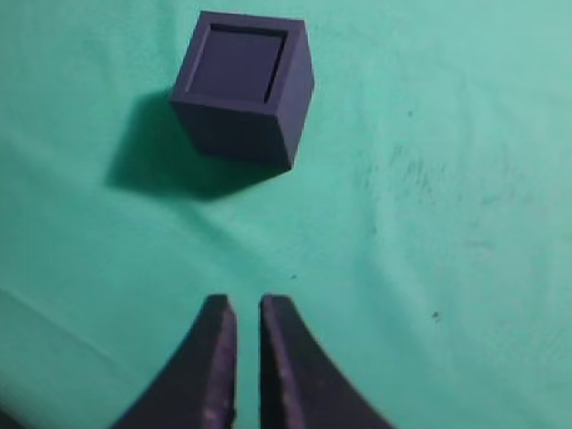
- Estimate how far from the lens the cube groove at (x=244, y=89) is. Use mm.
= 418
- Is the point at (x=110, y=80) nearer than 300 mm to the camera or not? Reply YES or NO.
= NO
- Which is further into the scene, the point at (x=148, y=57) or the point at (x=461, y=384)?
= point at (x=148, y=57)
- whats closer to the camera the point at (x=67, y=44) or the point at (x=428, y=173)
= point at (x=428, y=173)
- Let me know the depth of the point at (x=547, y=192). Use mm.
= 442
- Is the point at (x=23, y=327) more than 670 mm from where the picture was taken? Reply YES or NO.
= NO
